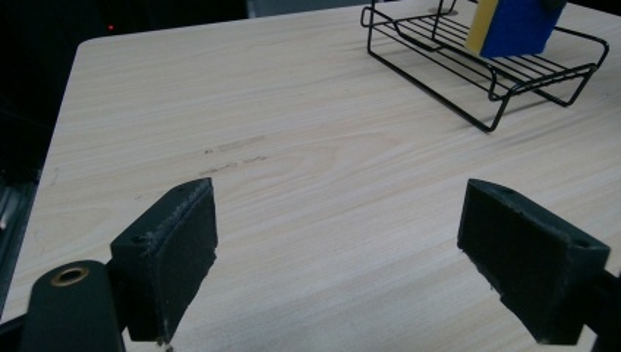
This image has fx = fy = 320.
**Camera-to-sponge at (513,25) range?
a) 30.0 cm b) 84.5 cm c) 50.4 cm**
a)

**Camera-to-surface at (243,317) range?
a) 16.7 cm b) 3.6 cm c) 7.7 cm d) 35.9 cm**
a)

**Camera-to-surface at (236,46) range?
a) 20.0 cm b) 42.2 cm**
b)

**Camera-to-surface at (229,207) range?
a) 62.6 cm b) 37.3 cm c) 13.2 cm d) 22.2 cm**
d)

